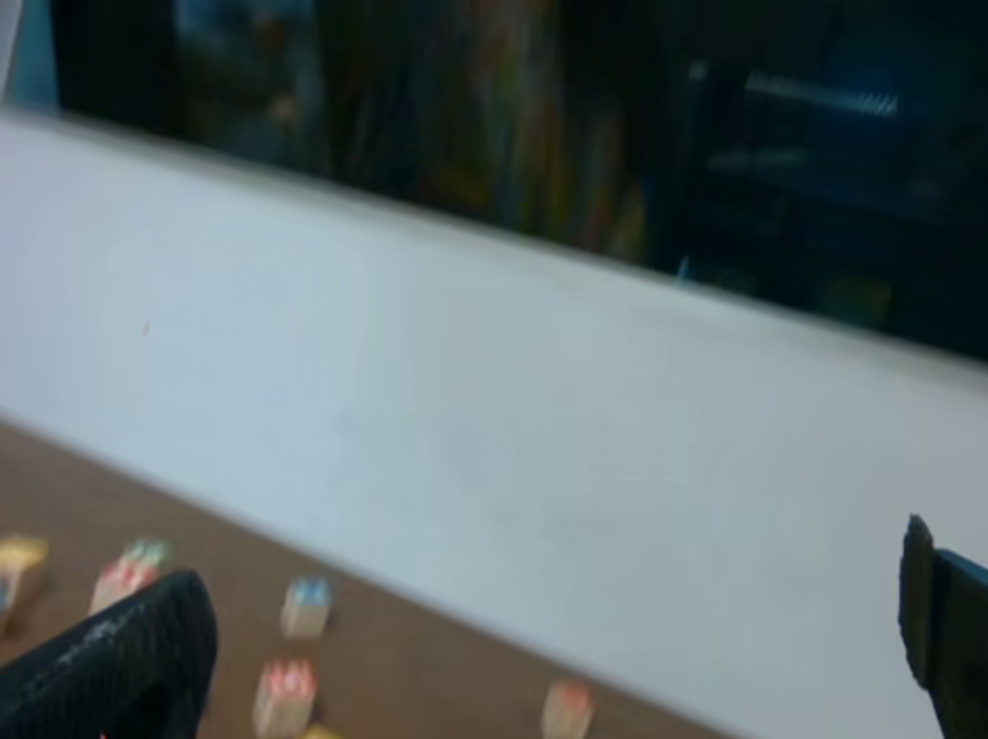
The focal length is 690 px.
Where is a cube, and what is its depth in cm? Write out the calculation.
Position in the image: (285, 702)
Edges: (255, 700), (312, 700)
Size in pixels = 312 - 255 = 57 px
Physical size ~ 3.7 cm
Distance from the camera = focal length * physical size / size in pixels = 690 * 3.7 / 57 = 44.8 cm
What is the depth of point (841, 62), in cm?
60.5
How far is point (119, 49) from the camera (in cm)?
80.6
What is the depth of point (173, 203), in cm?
76.2
